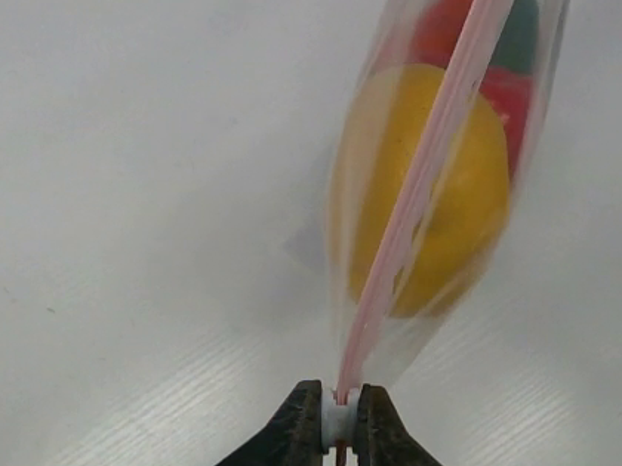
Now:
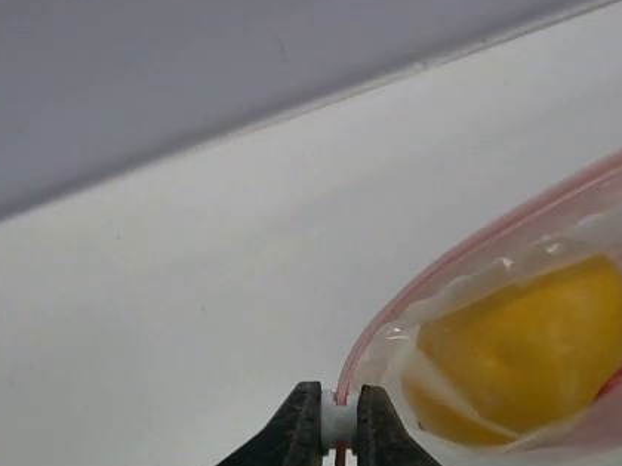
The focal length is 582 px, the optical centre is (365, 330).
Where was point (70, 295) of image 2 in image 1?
out of view
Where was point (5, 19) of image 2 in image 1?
out of view
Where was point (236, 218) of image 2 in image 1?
out of view
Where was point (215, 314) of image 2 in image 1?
out of view
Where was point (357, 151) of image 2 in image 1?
out of view
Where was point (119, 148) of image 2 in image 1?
out of view
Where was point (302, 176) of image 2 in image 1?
out of view
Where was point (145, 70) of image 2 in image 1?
out of view
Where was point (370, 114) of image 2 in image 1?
out of view
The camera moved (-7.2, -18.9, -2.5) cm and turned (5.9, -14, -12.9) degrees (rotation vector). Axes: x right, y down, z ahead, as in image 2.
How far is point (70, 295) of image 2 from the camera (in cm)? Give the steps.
Same point in image 1: out of view, so can't triangulate
Depth ≈ 48.1 cm
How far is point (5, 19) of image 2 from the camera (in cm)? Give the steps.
Same point in image 1: out of view, so can't triangulate
Depth ≈ 33.0 cm
